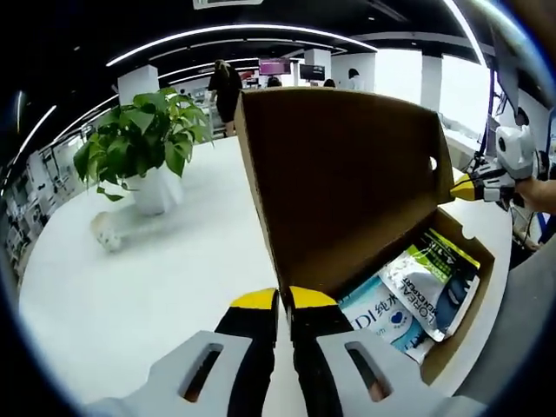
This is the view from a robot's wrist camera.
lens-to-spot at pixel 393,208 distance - 180 mm.
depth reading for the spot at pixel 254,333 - 64 mm.
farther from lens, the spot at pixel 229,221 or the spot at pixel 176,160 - The spot at pixel 229,221.
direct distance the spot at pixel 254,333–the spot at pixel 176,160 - 326 mm.
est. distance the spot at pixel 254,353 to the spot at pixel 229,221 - 335 mm.
